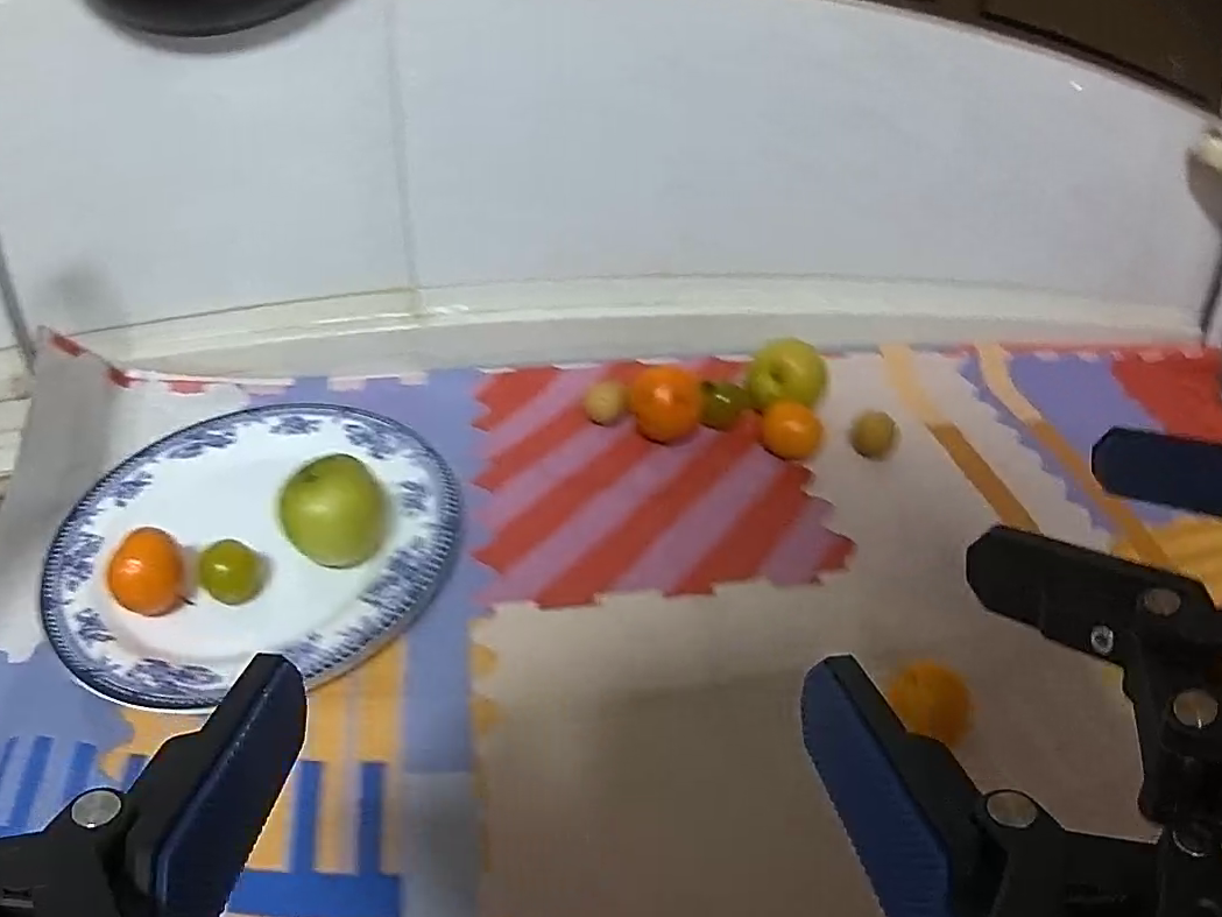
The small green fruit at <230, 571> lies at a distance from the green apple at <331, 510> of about 5.4 cm.
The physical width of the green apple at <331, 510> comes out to 4.7 cm.
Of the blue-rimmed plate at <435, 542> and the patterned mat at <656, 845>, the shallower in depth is the patterned mat.
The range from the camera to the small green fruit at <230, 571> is 28.8 cm.
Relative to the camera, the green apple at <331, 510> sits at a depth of 29.3 cm.
